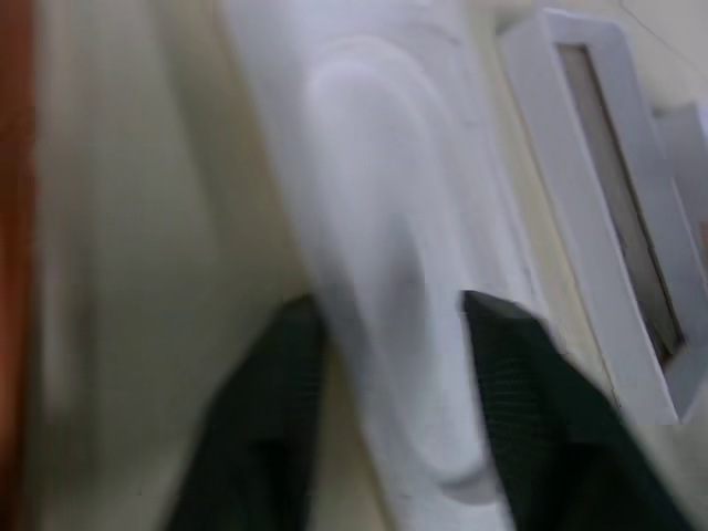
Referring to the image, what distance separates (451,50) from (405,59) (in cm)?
3.4

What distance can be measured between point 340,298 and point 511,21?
6.85 inches

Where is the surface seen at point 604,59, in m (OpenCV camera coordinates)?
(0.146, -0.122, 0.251)

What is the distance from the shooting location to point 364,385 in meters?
0.100

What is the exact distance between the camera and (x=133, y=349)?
8.3cm

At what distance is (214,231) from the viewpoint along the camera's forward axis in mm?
97

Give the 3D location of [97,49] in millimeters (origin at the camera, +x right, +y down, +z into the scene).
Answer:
(-54, -46, 91)

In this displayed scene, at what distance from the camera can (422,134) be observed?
5.75 inches

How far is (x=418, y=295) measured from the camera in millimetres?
126

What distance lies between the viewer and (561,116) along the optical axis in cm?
18.6

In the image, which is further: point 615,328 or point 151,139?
point 615,328

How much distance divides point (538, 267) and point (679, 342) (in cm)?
14.3

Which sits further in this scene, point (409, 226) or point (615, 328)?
point (615, 328)

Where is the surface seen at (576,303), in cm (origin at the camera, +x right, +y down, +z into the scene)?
(10.0, 1.6, 19.4)

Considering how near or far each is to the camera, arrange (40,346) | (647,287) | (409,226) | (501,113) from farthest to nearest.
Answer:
(647,287)
(501,113)
(409,226)
(40,346)

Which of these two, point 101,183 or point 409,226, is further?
point 409,226

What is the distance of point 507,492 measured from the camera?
0.077 meters

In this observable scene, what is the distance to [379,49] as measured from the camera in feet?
0.458

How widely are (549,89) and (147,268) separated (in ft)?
0.580

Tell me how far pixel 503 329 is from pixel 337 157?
64mm

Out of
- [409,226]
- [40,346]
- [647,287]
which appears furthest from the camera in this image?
[647,287]

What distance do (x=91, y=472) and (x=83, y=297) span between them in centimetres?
3.2

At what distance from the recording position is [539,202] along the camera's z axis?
0.189 metres
